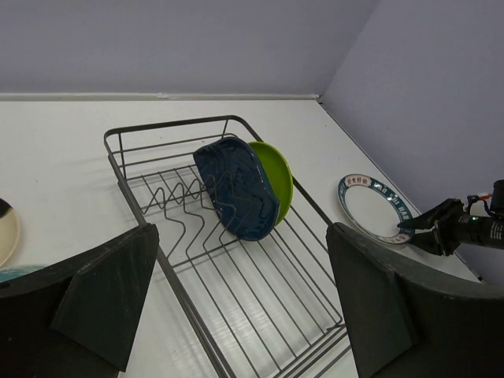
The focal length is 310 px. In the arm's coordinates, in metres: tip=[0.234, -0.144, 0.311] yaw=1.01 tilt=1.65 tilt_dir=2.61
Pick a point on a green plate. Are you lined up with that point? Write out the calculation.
Green plate: at (276, 165)
Spot straight below the gripper: (161, 374)
Gap right in the picture ≈ 0.107 m
Gap up in the picture ≈ 0.276 m
Picture right, in the arm's axes = (cos(yaw), sin(yaw)) = (cos(1.01), sin(1.01)) = (0.532, 0.847)
Picture up, in the arm's axes = (-sin(yaw), cos(yaw)) = (-0.847, 0.532)
Move = gap right * picture right + gap up * picture up = 0.107 * (0.532, 0.847) + 0.276 * (-0.847, 0.532) = (-0.177, 0.237) m
Target = tip + move = (0.234, -0.144) + (-0.177, 0.237) = (0.057, 0.093) m
Distance to move = sqrt((-0.177)^2 + 0.237^2) = 0.296 m
Lined up (within 0.02 m)? 0.296 >= 0.02, so no
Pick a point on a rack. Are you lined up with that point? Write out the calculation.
Rack: at (260, 302)
Spot straight below the gripper: (161, 374)
Gap right in the picture ≈ 0.121 m
Gap up in the picture ≈ 0.103 m
Picture right, in the arm's axes = (cos(yaw), sin(yaw)) = (cos(1.01), sin(1.01)) = (0.532, 0.847)
Picture up, in the arm's axes = (-sin(yaw), cos(yaw)) = (-0.847, 0.532)
Move = gap right * picture right + gap up * picture up = 0.121 * (0.532, 0.847) + 0.103 * (-0.847, 0.532) = (-0.023, 0.157) m
Target = tip + move = (0.234, -0.144) + (-0.023, 0.157) = (0.211, 0.013) m
Distance to move = sqrt((-0.023)^2 + 0.157^2) = 0.159 m
Lined up (within 0.02 m)? 0.159 >= 0.02, so no
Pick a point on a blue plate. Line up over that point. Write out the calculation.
Blue plate: at (246, 202)
Spot straight below the gripper: (161, 374)
Gap right in the picture ≈ 0.071 m
Gap up in the picture ≈ 0.219 m
Picture right, in the arm's axes = (cos(yaw), sin(yaw)) = (cos(1.01), sin(1.01)) = (0.532, 0.847)
Picture up, in the arm's axes = (-sin(yaw), cos(yaw)) = (-0.847, 0.532)
Move = gap right * picture right + gap up * picture up = 0.071 * (0.532, 0.847) + 0.219 * (-0.847, 0.532) = (-0.148, 0.177) m
Target = tip + move = (0.234, -0.144) + (-0.148, 0.177) = (0.086, 0.033) m
Distance to move = sqrt((-0.148)^2 + 0.177^2) = 0.231 m
Already lined up (within 0.02 m)? 0.231 >= 0.02, so no
